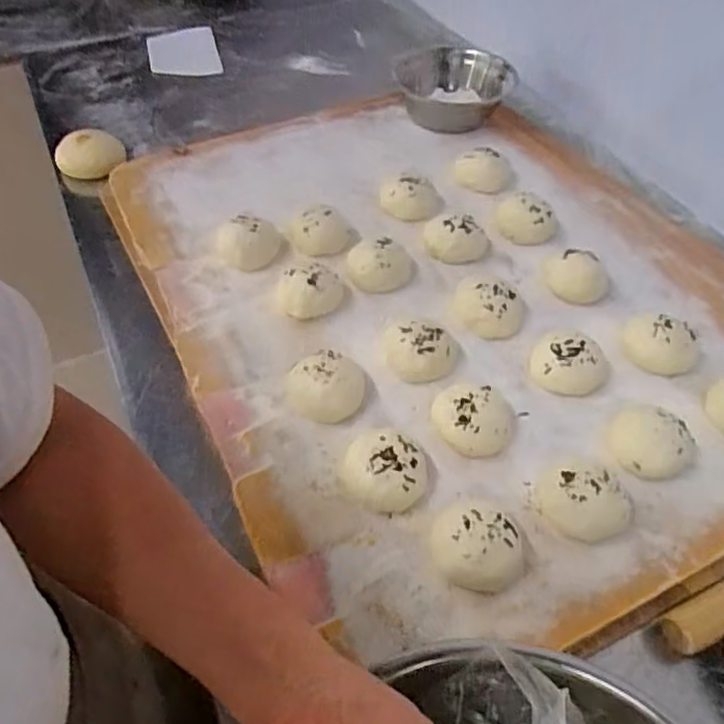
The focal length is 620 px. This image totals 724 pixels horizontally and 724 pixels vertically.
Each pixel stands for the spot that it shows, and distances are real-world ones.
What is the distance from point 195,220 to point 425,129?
15.91 inches

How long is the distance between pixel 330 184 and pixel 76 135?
39.3 centimetres

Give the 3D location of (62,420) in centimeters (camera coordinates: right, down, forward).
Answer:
(-17.3, 3.4, 35.6)

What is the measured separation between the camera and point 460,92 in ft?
3.39

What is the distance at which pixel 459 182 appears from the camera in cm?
86.6

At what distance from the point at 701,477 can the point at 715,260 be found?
0.36 meters

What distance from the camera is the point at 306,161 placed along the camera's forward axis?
3.012 feet

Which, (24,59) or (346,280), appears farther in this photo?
(24,59)

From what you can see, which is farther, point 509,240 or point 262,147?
point 262,147

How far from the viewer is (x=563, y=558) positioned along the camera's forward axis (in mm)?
515

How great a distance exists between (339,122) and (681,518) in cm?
75.6

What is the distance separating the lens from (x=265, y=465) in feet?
1.88

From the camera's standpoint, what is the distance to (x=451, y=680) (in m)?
0.38

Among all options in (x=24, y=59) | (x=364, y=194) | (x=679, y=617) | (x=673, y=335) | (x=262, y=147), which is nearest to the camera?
(x=679, y=617)

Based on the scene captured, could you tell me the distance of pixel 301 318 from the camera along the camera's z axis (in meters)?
0.67

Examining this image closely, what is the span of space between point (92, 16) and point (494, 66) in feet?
3.15

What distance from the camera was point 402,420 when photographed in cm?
60.2

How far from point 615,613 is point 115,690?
37.2 cm

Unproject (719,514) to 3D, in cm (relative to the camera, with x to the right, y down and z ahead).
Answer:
(31.7, 13.5, 54.7)

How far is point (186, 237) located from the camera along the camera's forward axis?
2.577 feet

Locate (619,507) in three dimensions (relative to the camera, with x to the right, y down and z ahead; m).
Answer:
(0.214, 0.121, 0.512)

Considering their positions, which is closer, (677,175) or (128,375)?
(128,375)

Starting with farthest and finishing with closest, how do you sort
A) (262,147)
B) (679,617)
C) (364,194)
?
(262,147), (364,194), (679,617)
